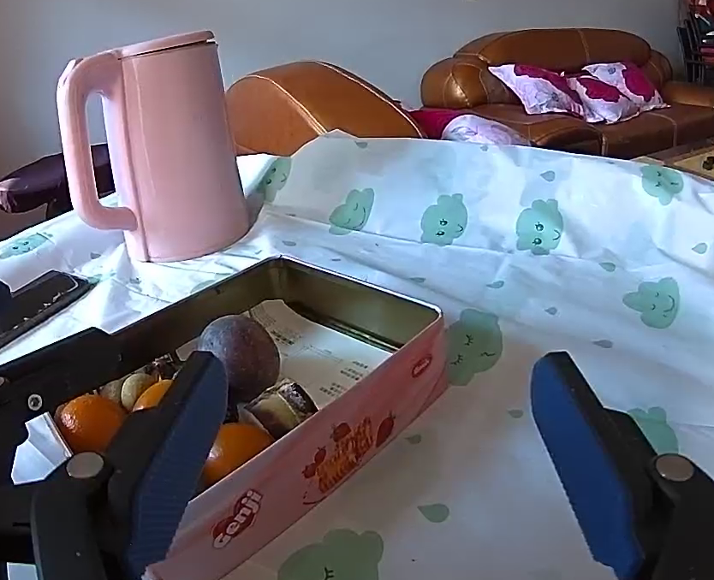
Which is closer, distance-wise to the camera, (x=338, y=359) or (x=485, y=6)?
(x=338, y=359)

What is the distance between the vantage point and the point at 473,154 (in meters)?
0.513

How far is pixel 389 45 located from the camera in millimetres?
2602

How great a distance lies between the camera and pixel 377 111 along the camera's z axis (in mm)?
1379

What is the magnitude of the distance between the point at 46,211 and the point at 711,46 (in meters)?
4.391

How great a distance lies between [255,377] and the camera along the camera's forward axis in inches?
11.31

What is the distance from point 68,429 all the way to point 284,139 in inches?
52.79

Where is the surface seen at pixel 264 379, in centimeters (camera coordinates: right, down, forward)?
(-5.2, 5.1, 29.1)

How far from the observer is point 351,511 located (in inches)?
9.06

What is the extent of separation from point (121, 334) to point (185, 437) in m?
0.230

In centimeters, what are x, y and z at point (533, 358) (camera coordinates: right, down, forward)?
(10.8, 4.4, 31.1)

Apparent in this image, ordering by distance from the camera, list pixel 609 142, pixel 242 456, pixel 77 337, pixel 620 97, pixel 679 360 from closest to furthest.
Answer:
pixel 77 337, pixel 242 456, pixel 679 360, pixel 609 142, pixel 620 97

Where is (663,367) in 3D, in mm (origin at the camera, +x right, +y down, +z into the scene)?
(186, 53, 282)

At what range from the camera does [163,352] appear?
329 mm

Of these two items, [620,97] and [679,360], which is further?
[620,97]

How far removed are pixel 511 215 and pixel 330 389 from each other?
255 millimetres

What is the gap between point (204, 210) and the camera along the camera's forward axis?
1.632 feet

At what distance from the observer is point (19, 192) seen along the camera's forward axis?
63.19 inches

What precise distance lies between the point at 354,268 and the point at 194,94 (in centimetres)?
22.4

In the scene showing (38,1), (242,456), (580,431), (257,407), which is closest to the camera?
(580,431)

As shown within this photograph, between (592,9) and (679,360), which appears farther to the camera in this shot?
(592,9)

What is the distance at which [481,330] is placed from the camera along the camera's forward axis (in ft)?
1.116

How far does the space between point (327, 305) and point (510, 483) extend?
187 millimetres
